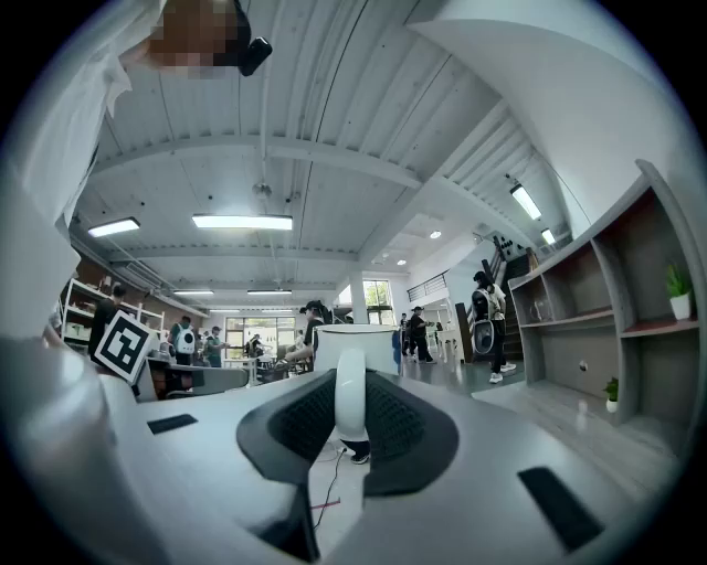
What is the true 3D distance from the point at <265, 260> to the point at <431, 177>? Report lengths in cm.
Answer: 337.1 cm or so.
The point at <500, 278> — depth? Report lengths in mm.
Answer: I'd estimate 4568 mm.
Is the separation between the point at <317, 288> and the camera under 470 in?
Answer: Yep
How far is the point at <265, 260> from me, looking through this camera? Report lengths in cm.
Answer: Maybe 337.3 cm.
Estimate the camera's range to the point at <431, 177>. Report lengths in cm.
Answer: Its depth is about 154.0 cm.
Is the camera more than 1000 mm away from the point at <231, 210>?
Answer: Yep
